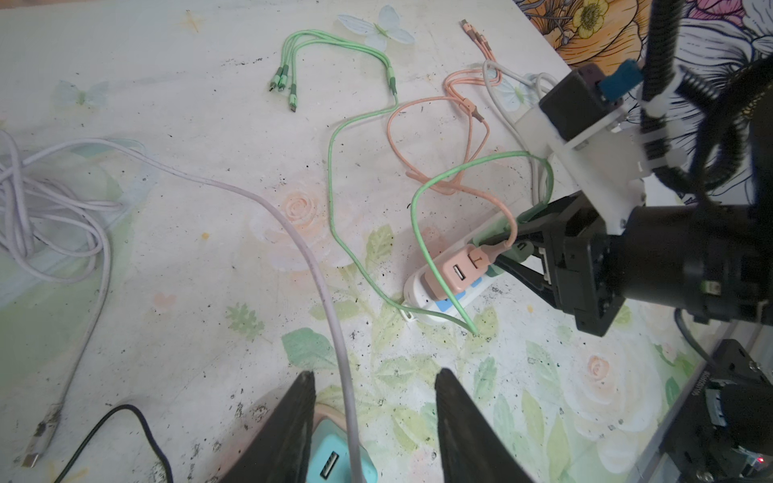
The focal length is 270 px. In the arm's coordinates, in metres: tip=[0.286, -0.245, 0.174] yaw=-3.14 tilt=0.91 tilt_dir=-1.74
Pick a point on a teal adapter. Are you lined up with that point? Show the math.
Teal adapter: at (330, 460)
Spot straight below the gripper: (333, 373)
Error right in the image ~ -0.005 m
Error up in the image ~ -0.040 m
Image right, in the arm's axes = (cos(yaw), sin(yaw)) = (cos(-3.14), sin(-3.14)) = (-1.000, -0.002)
Image up, in the arm's axes = (-sin(yaw), cos(yaw)) = (0.002, -1.000)
Move = error right * image right + error up * image up = -0.005 * (-1.000, -0.002) + (-0.040) * (0.002, -1.000) = (0.005, 0.040) m
New position = tip + move = (0.286, -0.245) + (0.005, 0.040) = (0.291, -0.205) m
Length of the move = sqrt(0.005**2 + 0.040**2) = 0.040 m
Lined up (within 0.02 m)? 0.040 >= 0.02, so no
